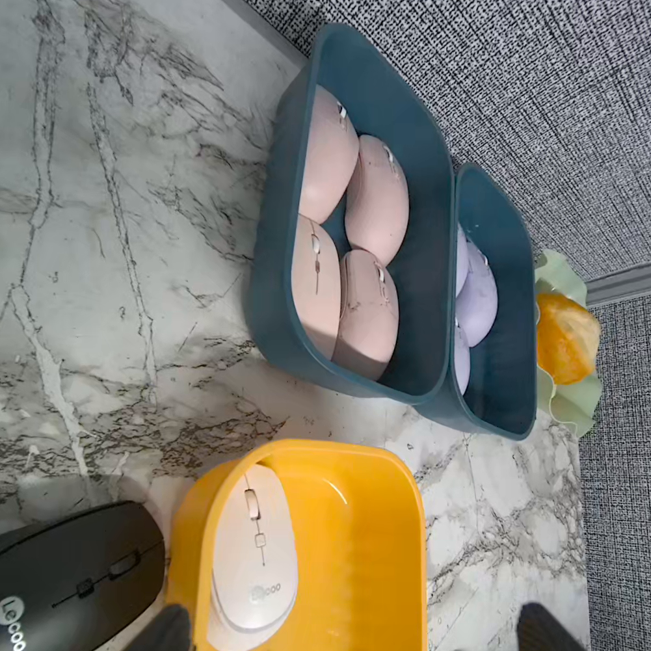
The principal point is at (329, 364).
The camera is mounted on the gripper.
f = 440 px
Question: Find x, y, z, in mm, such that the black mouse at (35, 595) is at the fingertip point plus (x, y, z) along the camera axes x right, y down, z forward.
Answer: (-124, 31, 79)

